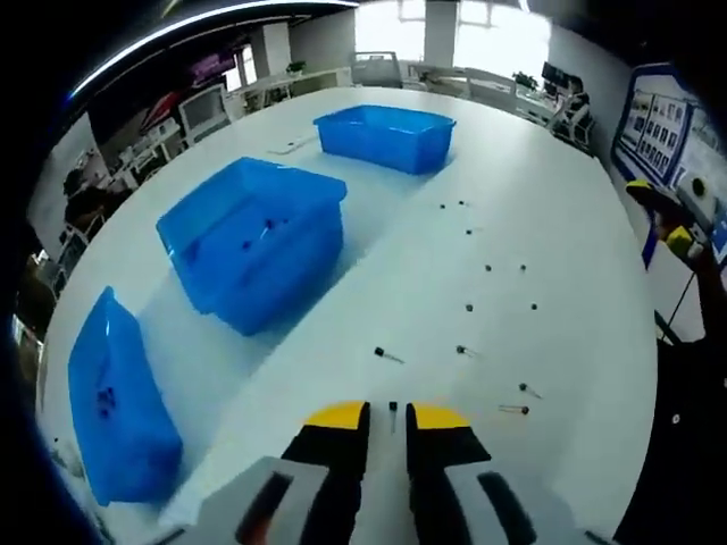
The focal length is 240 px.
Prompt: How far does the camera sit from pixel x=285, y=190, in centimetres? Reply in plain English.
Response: Pixel x=285, y=190 has a depth from the camera of 18.5 centimetres.

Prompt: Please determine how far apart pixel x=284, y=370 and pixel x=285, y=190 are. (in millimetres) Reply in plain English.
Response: In the real scene, pixel x=284, y=370 and pixel x=285, y=190 are separated by 150 millimetres, point to point.

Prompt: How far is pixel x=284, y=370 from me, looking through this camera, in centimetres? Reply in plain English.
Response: Pixel x=284, y=370 has a depth from the camera of 13.3 centimetres.

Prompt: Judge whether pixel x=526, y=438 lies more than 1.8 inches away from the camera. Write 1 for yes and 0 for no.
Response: 1

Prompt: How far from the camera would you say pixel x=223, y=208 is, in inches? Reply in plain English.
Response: The estimated depth of pixel x=223, y=208 from the camera is 8.1 inches.

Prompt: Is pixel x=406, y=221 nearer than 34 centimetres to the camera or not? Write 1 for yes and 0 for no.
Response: 1

